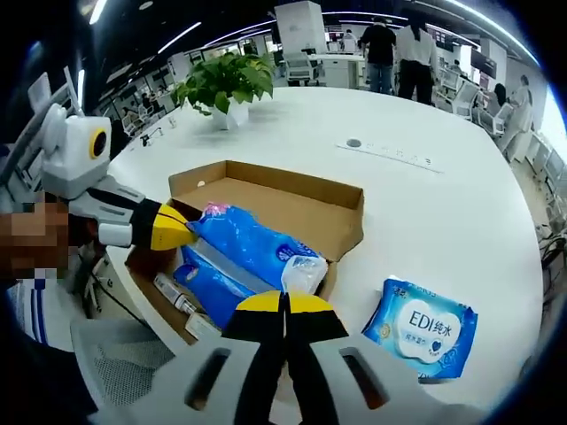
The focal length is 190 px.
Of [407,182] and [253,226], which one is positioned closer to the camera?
[253,226]

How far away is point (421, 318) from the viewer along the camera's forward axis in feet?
0.495

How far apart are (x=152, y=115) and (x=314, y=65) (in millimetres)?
4918

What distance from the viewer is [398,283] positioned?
0.188 m

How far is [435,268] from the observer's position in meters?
0.216

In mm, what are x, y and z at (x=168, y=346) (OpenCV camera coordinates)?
(-194, 232, 204)

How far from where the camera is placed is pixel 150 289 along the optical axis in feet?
0.716

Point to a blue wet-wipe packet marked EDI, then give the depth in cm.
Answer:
(423,328), 14.2 cm

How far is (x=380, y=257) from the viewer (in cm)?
25.6

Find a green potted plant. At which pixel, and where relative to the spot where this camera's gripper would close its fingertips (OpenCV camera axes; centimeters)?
(226,84), offset (-20.0, -46.5, 36.3)

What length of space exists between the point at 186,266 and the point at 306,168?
338mm

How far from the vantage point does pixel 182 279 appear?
0.141 m

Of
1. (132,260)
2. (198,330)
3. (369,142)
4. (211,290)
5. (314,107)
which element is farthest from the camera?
(314,107)

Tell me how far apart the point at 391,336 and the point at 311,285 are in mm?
139

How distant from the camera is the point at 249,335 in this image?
2.47 inches

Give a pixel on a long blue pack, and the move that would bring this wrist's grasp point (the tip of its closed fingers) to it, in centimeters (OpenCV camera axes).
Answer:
[252, 243], offset (-3.5, -2.9, 1.0)

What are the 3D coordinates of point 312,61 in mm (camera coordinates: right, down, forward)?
(471, -2476, 2376)

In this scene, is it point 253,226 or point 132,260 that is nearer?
point 253,226

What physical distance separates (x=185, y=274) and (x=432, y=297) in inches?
11.14

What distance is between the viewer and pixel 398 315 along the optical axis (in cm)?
16.4
